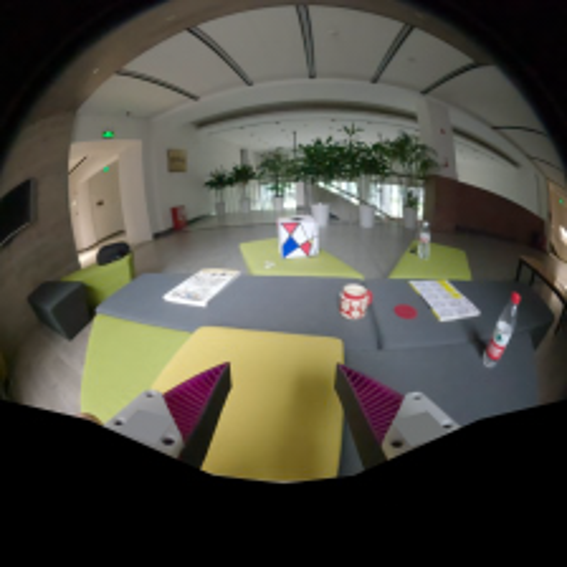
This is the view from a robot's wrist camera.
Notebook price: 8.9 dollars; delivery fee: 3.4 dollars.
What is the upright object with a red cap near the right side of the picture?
It is a plastic bottle.
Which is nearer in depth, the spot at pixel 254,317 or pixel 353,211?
spot at pixel 254,317
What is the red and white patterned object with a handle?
It is a mug.
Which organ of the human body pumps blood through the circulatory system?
The heart
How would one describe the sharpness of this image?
Slightly blurry, with low detail.
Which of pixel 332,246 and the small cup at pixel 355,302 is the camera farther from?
pixel 332,246
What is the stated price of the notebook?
The notebook is priced at 8.9 dollars.
